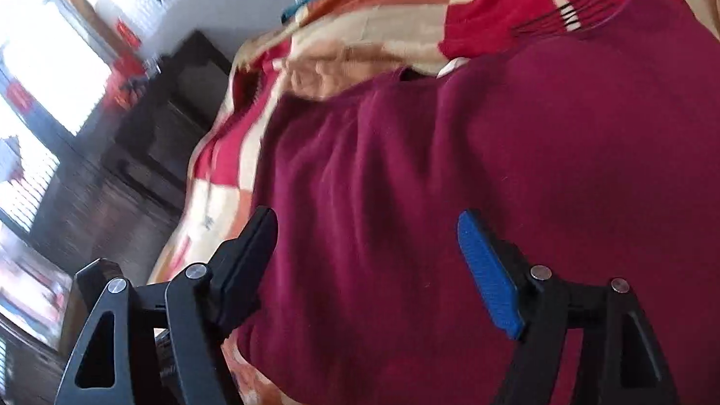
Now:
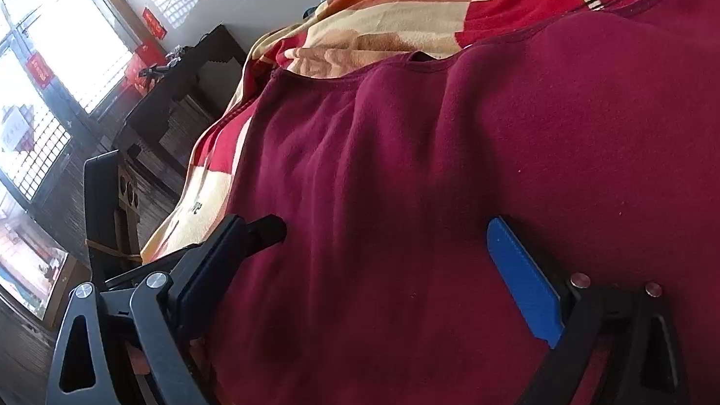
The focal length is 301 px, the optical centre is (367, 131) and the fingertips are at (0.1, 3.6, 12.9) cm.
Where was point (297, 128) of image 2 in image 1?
[305, 146]
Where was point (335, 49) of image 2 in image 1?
[324, 61]
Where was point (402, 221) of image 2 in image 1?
[414, 234]
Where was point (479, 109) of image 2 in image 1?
[469, 127]
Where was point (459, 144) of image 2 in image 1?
[455, 160]
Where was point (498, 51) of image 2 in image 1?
[480, 73]
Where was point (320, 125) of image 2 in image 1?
[326, 142]
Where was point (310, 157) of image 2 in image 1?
[323, 173]
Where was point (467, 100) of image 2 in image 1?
[457, 119]
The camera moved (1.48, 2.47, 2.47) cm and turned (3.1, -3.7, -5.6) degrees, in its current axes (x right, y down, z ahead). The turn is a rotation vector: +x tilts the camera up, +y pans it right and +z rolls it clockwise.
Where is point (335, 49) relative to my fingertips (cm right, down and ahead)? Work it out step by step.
In image 1: (324, 61)
Lens distortion: too large to triangulate
Depth: about 34.1 cm
Right of the camera: about -3.7 cm
Down from the camera: about -9.6 cm
Offset = (right, down, depth) - fingertips = (-3.7, -9.6, 34.1) - (0.1, 3.6, 12.9) = (-3.8, -13.2, 21.2) cm
Between the fingers? no
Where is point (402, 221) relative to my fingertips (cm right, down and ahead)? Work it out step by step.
In image 1: (414, 234)
Lens distortion: too large to triangulate
Depth: about 12.8 cm
Right of the camera: about 1.6 cm
Down from the camera: about 4.0 cm
Offset = (right, down, depth) - fingertips = (1.6, 4.0, 12.8) - (0.1, 3.6, 12.9) = (1.5, 0.4, -0.1) cm
Between the fingers? yes
